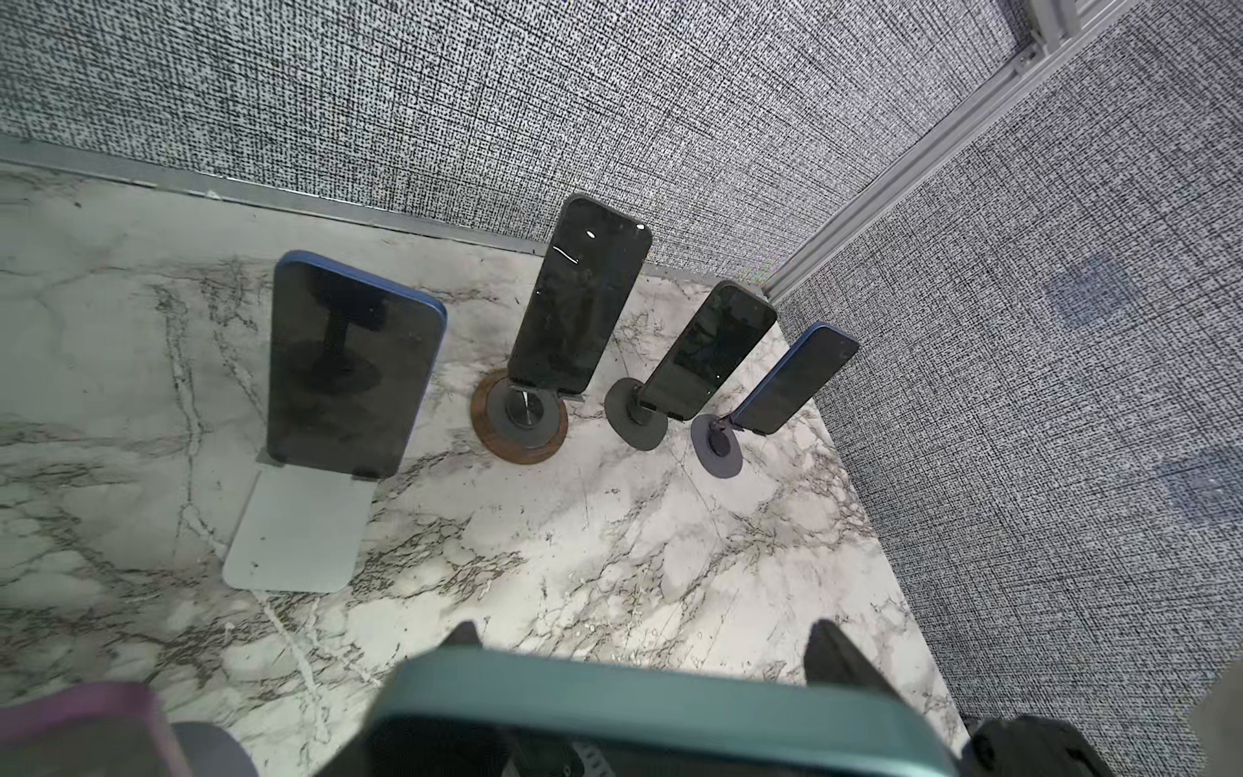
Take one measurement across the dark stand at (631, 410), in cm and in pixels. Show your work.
Physical size ~ 8.2 cm
Edges: (612, 386), (658, 445)
Apparent size = sqrt((658 - 612)**2 + (445 - 386)**2) = 75 px
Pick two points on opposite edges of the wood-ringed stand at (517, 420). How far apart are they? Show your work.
Physical size ~ 9.2 cm
Edges: (470, 400), (563, 440)
Apparent size = sqrt((563 - 470)**2 + (440 - 400)**2) = 101 px
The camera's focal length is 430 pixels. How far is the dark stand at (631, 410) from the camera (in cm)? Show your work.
Distance from the camera = focal length * physical size / apparent size = 430 * 8.2 / 75 = 47.0 cm
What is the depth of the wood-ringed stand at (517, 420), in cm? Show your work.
Distance from the camera = focal length * physical size / apparent size = 430 * 9.2 / 101 = 39.2 cm
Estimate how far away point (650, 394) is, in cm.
43.8
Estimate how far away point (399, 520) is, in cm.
32.5
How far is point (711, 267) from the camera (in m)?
0.753
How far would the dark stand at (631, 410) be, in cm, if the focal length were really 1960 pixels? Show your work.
Distance from the camera = focal length * physical size / apparent size = 1960 * 8.2 / 75 = 214.3 cm
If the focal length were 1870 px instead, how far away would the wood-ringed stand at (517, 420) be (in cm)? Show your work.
Distance from the camera = focal length * physical size / apparent size = 1870 * 9.2 / 101 = 170.3 cm
